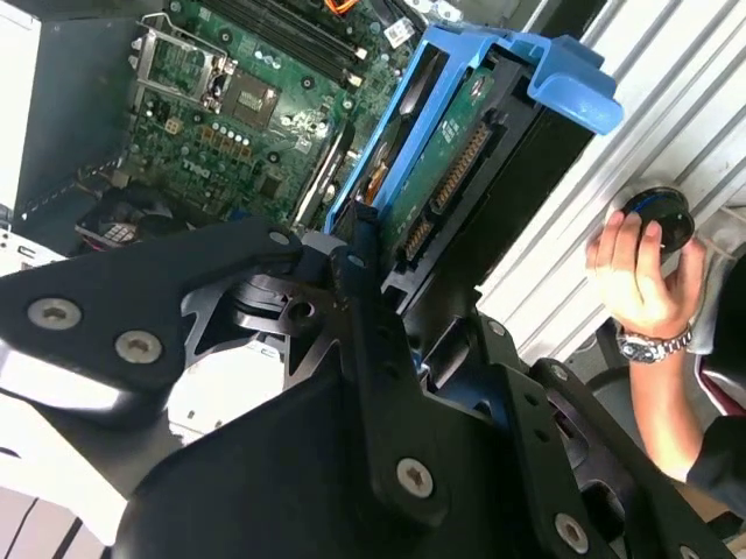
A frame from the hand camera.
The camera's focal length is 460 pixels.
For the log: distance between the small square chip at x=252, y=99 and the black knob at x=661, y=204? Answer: 38.0 centimetres
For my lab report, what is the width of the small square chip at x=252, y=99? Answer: 4.1 centimetres
